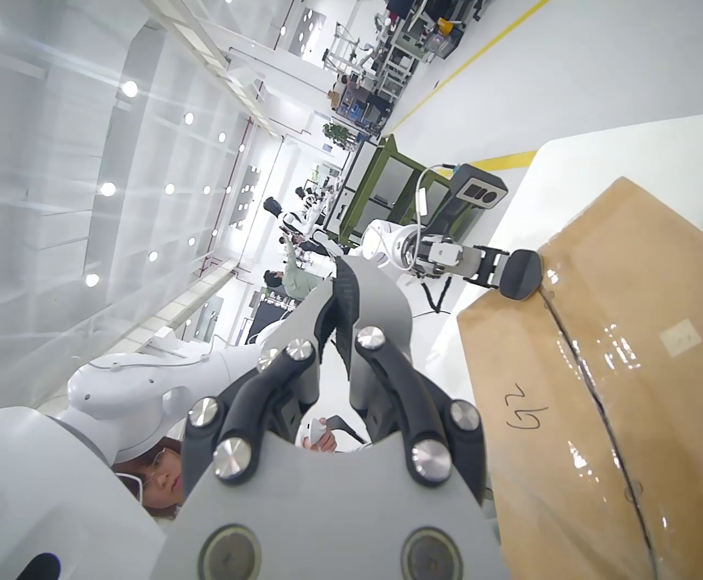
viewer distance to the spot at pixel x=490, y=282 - 0.33 metres
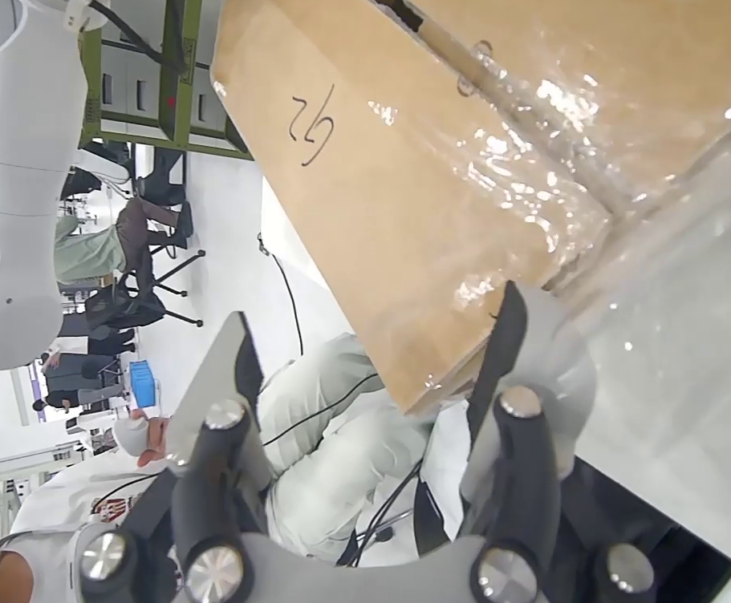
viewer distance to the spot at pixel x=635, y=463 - 0.24 metres
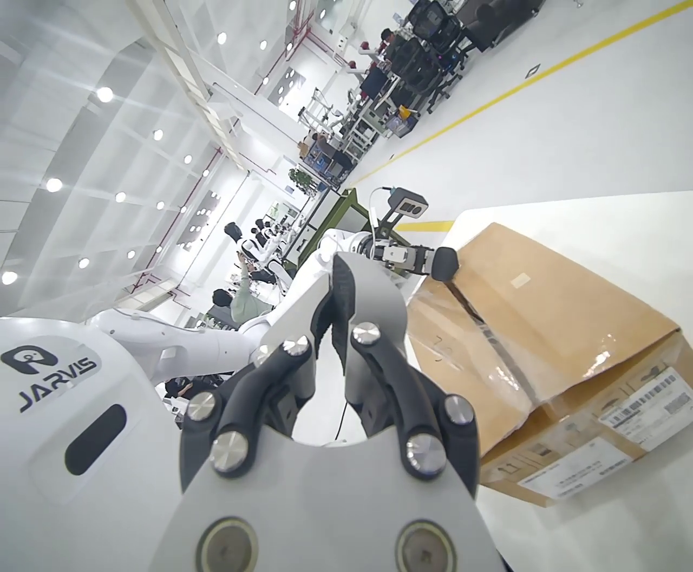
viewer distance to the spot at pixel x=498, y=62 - 2.56 metres
